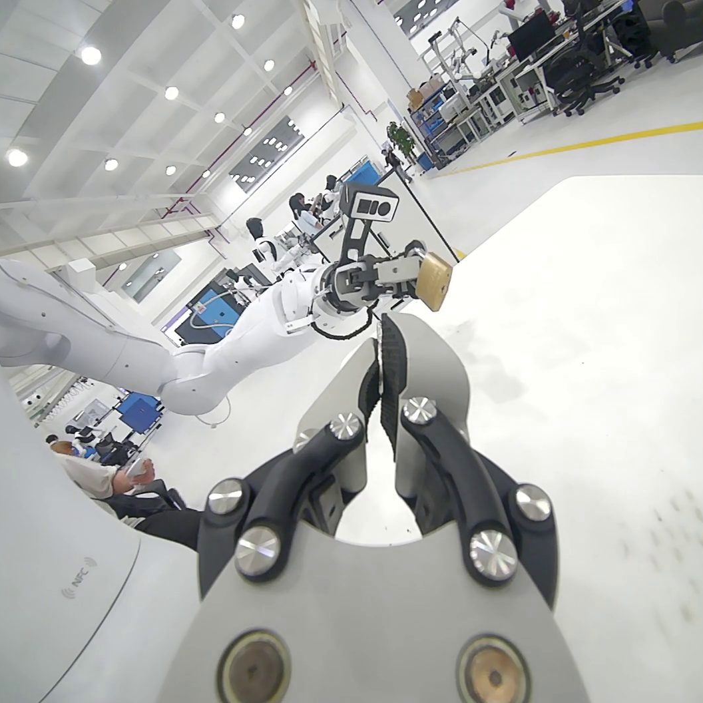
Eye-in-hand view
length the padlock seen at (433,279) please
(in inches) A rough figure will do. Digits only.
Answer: 2
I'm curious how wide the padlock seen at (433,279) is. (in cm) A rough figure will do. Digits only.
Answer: 3
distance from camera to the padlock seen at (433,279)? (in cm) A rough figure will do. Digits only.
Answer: 31
